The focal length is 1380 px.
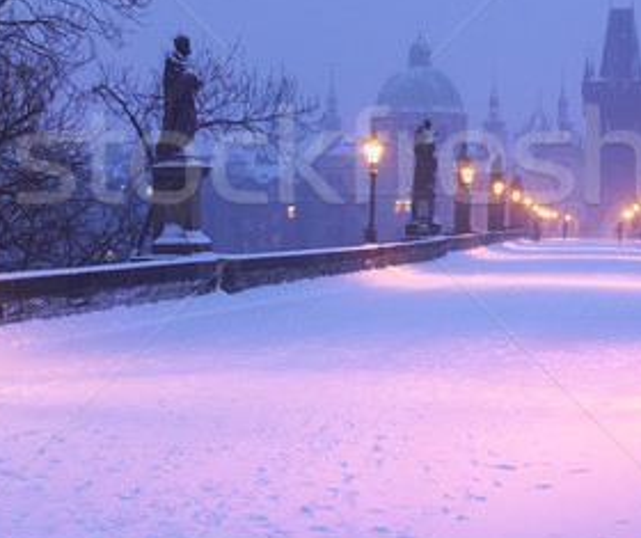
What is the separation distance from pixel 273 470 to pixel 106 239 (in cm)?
2090

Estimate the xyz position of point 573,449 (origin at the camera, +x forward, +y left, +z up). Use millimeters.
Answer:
(8905, -1615, -1149)

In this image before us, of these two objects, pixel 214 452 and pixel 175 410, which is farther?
pixel 175 410

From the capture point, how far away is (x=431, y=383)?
12.3 m

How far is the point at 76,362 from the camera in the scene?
14.0 m

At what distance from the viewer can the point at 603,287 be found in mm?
29781

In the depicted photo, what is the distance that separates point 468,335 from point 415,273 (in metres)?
18.3

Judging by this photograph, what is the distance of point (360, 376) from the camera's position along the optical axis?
12845 millimetres

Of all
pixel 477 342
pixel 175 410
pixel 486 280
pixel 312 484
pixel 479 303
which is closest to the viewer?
pixel 312 484

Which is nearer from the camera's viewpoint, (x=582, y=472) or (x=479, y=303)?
(x=582, y=472)

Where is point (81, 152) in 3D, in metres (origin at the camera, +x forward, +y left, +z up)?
(27.86, 4.84, 2.36)

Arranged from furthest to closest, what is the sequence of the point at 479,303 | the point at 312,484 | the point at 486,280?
the point at 486,280, the point at 479,303, the point at 312,484

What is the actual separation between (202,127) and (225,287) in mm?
8351

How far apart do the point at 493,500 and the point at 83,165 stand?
21.5 m

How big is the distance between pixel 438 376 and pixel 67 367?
11.9 ft

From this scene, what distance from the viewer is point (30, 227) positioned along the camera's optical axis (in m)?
26.4

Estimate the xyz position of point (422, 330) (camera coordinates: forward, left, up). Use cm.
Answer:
(1802, -132, -80)

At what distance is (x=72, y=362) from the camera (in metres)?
14.0

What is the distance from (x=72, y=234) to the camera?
2670cm

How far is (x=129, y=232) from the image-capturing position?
1259 inches

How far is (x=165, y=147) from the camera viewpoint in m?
23.5

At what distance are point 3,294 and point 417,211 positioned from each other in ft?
121

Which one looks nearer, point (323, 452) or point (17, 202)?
point (323, 452)
